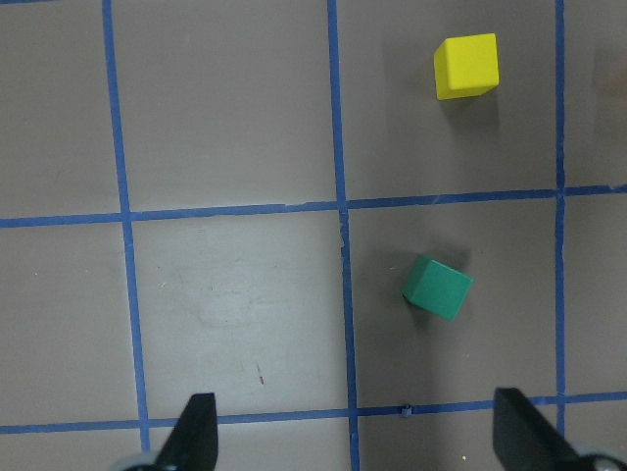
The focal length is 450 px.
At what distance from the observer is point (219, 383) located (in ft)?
1.693

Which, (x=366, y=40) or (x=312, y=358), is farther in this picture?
(x=312, y=358)

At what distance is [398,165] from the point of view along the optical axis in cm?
49.6

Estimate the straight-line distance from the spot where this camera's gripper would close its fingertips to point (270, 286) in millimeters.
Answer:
352

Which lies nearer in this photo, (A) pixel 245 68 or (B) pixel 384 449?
(A) pixel 245 68

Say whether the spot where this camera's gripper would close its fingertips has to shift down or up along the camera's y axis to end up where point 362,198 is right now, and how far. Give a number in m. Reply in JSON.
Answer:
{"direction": "up", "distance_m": 0.100}

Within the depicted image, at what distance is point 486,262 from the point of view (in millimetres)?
507

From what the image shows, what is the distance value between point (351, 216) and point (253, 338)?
175mm

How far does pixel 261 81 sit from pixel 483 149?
9.89 inches

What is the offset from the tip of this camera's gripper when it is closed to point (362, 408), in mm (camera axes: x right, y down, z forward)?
(41, 138, 360)

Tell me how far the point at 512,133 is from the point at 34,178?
1.711ft

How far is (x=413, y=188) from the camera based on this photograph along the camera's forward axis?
498mm

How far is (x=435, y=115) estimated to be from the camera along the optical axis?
1.611 feet

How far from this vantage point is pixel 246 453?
0.524m

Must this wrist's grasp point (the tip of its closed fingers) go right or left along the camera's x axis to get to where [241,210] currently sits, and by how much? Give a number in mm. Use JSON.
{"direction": "left", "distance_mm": 94}

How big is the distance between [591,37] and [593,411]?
41.9cm

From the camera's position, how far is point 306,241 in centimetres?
50.2

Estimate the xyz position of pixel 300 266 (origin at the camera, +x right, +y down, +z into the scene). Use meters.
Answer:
(-0.018, 0.032, 0.504)

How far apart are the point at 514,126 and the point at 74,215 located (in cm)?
48.9

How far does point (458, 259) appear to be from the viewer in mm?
506

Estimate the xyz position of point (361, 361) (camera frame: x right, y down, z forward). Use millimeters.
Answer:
(52, 141, 515)

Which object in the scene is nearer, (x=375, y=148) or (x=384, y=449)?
(x=375, y=148)

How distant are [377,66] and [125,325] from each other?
0.396 m

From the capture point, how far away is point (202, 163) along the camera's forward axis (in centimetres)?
49.3

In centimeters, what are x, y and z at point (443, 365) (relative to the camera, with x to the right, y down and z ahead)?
(14.5, 14.6, 51.7)
